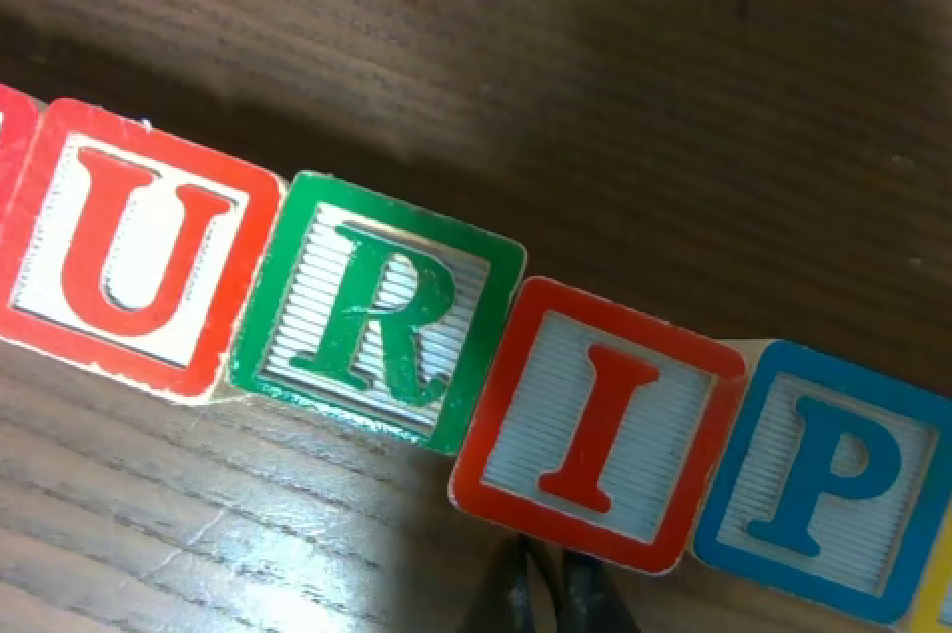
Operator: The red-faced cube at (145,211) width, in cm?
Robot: 2.9
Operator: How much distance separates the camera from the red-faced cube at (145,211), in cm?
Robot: 7.7
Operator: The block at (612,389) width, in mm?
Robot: 29
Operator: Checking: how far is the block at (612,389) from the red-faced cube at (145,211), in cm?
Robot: 6.0
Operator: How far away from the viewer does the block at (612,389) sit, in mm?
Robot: 79
